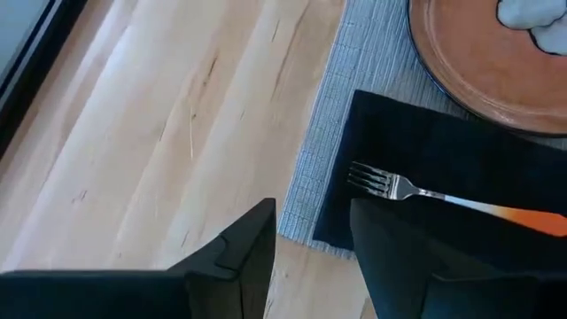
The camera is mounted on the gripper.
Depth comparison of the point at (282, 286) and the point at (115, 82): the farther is the point at (115, 82).
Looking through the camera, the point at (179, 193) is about 26 cm away.
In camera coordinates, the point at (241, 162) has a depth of 26 cm.
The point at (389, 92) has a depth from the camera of 26 cm.
